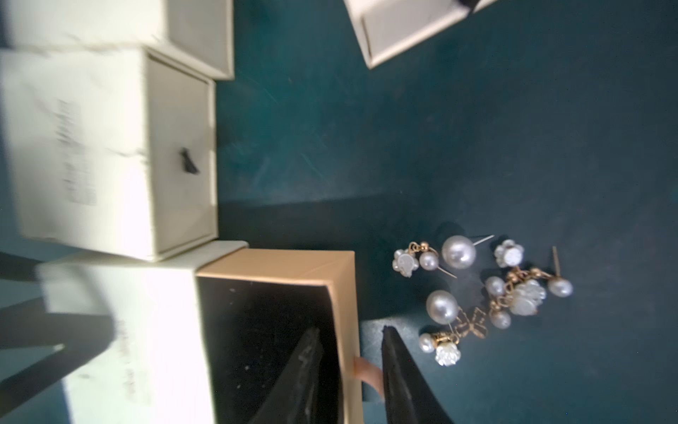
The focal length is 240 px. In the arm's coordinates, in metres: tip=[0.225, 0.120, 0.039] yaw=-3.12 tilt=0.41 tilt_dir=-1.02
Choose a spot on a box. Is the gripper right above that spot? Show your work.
Box: pixel (109, 115)
Spot straight below the gripper: (342, 344)
Offset right in the picture ≈ -0.095 m
Offset up in the picture ≈ 0.085 m
Picture right, in the arm's axes = (cos(yaw), sin(yaw)) = (cos(-3.12), sin(-3.12)) = (-1.000, -0.022)
Picture up, in the arm's axes = (-sin(yaw), cos(yaw)) = (0.022, -1.000)
Move = offset right × picture right + offset up × picture up = -0.095 × (-1.000, -0.022) + 0.085 × (0.022, -1.000) = (0.097, -0.083) m
Target = tip + move = (0.225, 0.120) + (0.097, -0.083) = (0.322, 0.037) m
Distance to move = √(0.097² + (-0.083)²) = 0.128 m
Lined up (within 0.02 m)? 0.128 ≥ 0.02, so no
